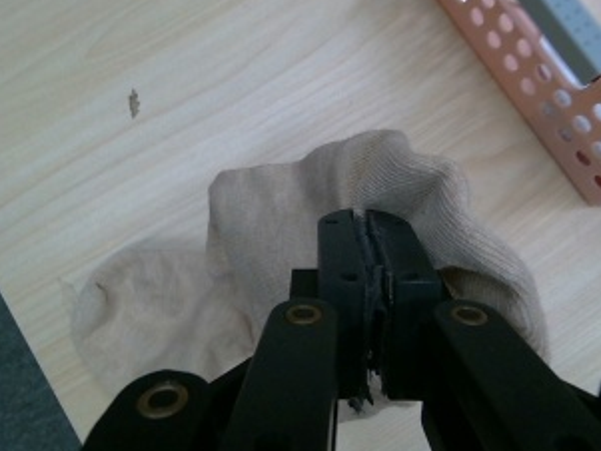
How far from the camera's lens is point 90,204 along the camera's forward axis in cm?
24.1

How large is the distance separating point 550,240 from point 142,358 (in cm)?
22.6

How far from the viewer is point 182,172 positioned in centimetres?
24.0

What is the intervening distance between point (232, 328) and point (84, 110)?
146 mm

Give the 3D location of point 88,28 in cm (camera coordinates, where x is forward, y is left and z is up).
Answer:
(25.2, 12.0, 11.2)

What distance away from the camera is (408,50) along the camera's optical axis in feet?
0.795

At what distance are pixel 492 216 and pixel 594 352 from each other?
89 millimetres

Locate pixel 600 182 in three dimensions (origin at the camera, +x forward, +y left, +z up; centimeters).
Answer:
(21.0, -15.2, 2.2)

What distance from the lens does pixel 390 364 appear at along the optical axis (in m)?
0.081

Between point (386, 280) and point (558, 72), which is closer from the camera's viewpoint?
point (386, 280)

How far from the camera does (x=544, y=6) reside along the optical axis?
6.20 inches

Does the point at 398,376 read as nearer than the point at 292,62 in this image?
Yes

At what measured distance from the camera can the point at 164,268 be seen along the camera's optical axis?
0.771 feet

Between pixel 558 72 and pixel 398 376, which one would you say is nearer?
pixel 398 376

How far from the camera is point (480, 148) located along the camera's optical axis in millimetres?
234

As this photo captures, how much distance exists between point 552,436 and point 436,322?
26mm

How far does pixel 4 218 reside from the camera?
9.52 inches

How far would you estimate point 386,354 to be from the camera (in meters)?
0.082

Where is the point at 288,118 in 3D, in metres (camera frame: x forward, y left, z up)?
(0.241, 0.006, 0.059)

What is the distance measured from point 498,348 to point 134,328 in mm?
208

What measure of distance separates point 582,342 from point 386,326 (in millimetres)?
197

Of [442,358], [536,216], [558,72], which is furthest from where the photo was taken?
[536,216]

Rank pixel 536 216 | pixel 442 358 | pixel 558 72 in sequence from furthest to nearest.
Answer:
pixel 536 216 → pixel 558 72 → pixel 442 358
